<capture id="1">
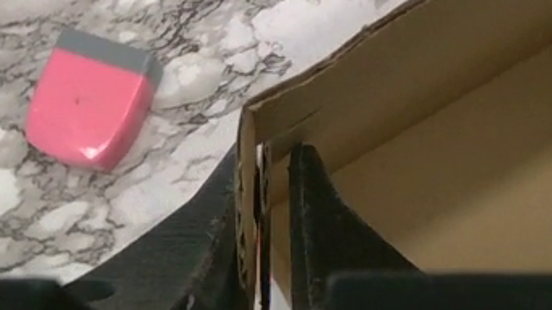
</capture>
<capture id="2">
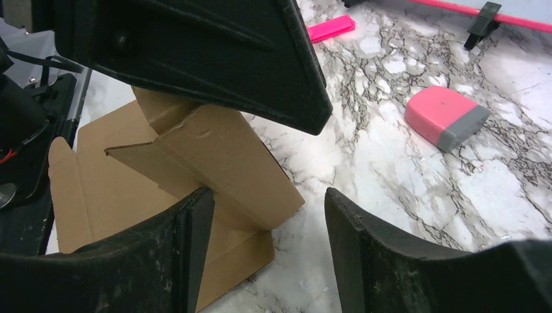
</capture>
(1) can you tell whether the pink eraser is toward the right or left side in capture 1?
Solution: left
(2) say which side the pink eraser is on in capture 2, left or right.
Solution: right
